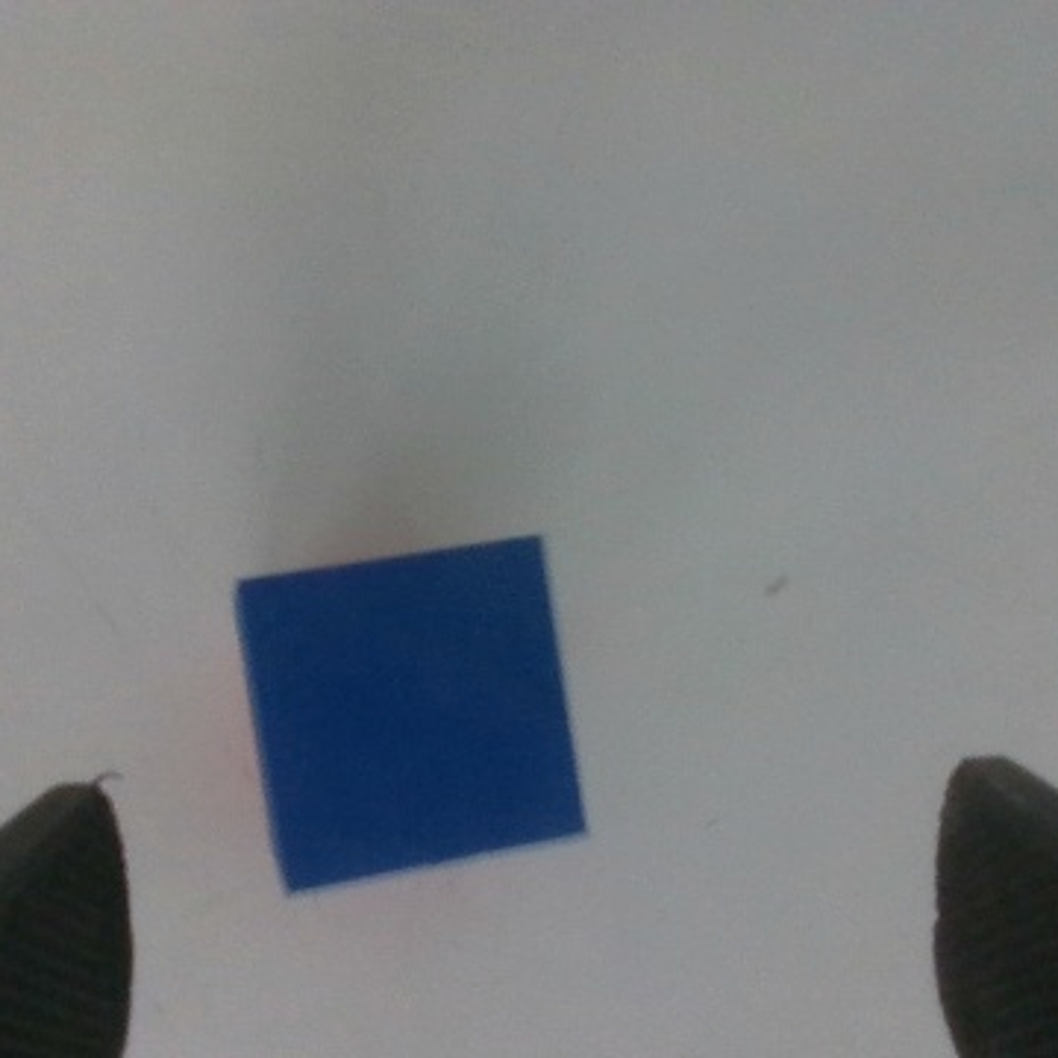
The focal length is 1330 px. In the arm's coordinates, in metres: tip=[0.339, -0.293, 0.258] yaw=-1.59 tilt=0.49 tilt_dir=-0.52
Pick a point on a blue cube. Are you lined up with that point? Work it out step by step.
Blue cube: at (415, 709)
Spot straight below the gripper: (375, 765)
Gap right in the image ≈ 0.007 m
Gap up in the image ≈ 0.008 m
Image right, in the arm's axes = (cos(yaw), sin(yaw)) = (cos(-1.59), sin(-1.59)) = (-0.019, -1.000)
Image up, in the arm's axes = (-sin(yaw), cos(yaw)) = (1.000, -0.019)
Move = gap right · image right + gap up · image up = 0.007 · (-0.019, -1.000) + 0.008 · (1.000, -0.019) = (0.008, -0.007) m
Target = tip + move = (0.339, -0.293) + (0.008, -0.007) = (0.347, -0.300) m
Distance to move = √(0.008² + (-0.007)²) = 0.011 m
Lined up (within 0.02 m)? 0.011 < 0.02, so yes
